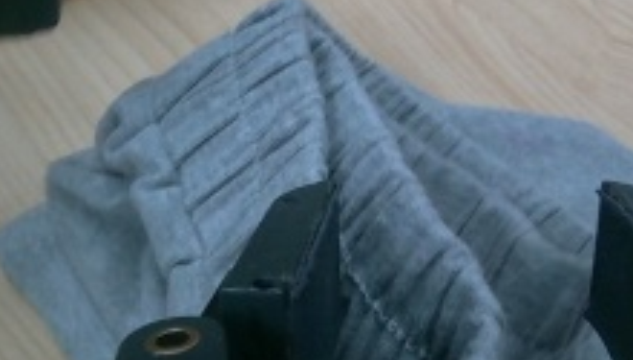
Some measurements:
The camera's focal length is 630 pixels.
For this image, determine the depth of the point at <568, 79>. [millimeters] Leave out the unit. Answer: 245
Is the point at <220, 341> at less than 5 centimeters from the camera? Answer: No
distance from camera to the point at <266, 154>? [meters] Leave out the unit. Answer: 0.133
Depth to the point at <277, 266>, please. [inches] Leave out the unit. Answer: 3.0
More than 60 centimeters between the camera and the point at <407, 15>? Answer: No
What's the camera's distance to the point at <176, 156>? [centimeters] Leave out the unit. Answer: 14.4
